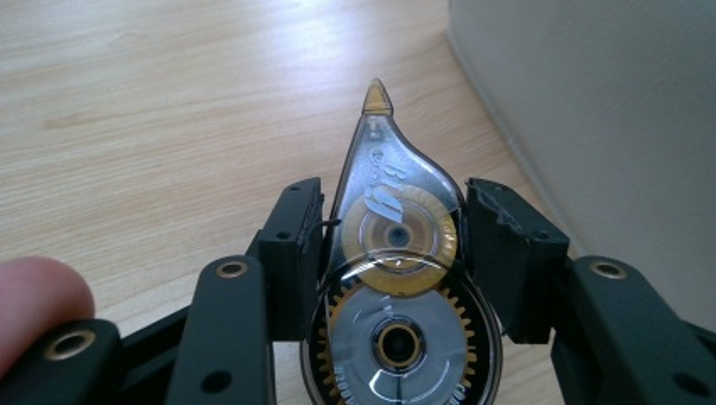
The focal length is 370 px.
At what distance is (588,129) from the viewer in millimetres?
126

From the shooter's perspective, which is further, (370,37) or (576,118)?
(370,37)

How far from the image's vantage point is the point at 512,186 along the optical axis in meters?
0.158

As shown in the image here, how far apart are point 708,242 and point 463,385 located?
7.9 cm

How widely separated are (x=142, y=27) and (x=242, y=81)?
0.263ft

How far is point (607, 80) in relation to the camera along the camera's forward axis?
11.3cm

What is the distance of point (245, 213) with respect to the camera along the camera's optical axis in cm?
14.9

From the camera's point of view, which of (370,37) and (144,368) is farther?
(370,37)

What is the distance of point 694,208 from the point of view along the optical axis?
0.099 metres

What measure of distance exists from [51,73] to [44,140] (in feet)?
0.160

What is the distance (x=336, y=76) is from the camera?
0.193 meters

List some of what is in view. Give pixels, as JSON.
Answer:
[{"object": "clear correction tape dispenser", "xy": [394, 260]}]

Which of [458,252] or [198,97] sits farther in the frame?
[198,97]

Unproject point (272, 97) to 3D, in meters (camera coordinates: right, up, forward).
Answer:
(-0.043, 0.053, 0.184)

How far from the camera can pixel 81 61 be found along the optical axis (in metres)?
0.197

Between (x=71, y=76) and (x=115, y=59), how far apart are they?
0.023 m

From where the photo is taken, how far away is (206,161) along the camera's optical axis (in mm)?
163

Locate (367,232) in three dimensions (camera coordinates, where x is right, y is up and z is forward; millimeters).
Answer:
(2, -8, 96)
